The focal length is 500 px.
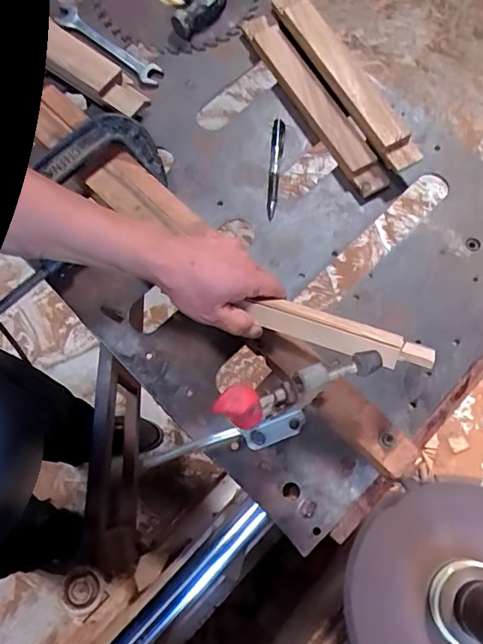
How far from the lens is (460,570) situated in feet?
1.60

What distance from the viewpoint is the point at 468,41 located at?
1728 millimetres

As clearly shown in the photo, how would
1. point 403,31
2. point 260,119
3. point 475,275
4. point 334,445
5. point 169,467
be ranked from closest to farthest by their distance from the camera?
point 334,445 → point 475,275 → point 260,119 → point 169,467 → point 403,31

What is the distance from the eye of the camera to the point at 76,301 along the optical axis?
579 mm

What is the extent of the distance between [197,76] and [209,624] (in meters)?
0.90

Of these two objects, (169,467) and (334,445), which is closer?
(334,445)

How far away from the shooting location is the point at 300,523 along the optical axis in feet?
1.69

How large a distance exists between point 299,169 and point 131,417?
0.94 m

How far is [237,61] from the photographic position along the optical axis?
684mm

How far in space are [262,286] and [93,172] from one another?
25.0cm

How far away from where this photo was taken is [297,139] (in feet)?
2.12

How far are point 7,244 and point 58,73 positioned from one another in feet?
1.04

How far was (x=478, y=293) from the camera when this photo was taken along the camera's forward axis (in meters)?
0.59

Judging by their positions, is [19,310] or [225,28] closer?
[225,28]

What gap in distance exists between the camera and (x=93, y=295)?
0.57 metres

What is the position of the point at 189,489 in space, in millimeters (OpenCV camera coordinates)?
(-132, 427, 1260)

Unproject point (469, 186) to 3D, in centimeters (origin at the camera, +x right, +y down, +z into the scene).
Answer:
(28.8, -17.1, 62.7)

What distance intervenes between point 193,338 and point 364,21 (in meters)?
1.56

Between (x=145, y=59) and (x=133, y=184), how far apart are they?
0.696ft

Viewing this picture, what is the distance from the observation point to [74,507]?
1.25 meters

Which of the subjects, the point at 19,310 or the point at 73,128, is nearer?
the point at 73,128

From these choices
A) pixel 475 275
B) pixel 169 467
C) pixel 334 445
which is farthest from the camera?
pixel 169 467

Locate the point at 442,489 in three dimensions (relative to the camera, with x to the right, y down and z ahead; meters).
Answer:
(0.220, 0.183, 0.538)
